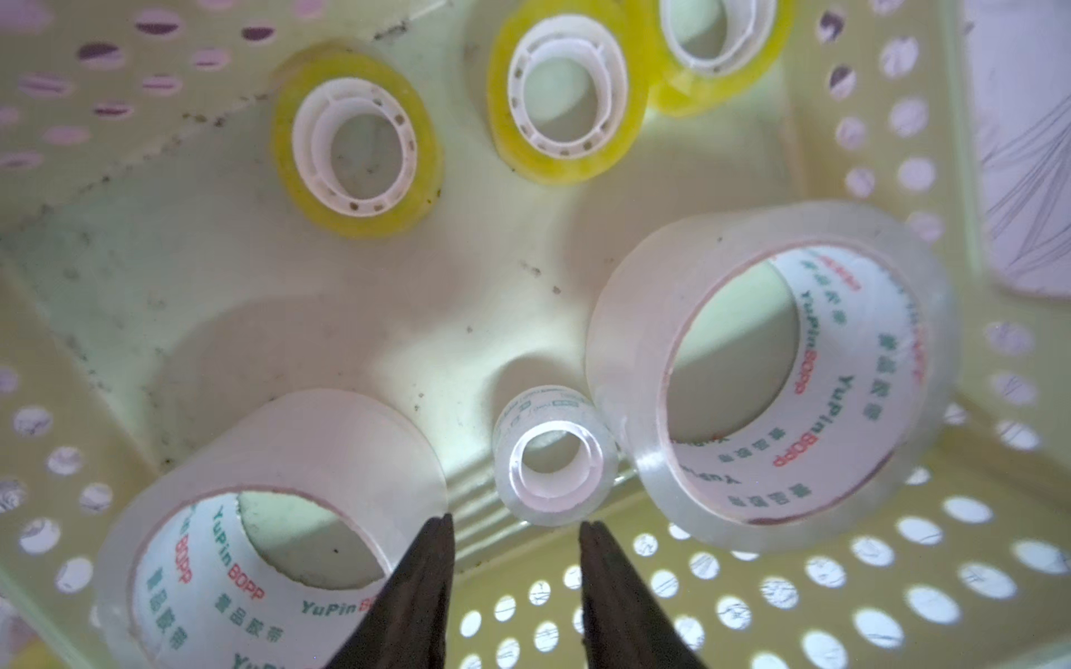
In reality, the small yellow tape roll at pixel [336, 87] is 46 mm wide.
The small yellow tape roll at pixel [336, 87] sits 109 mm from the camera.
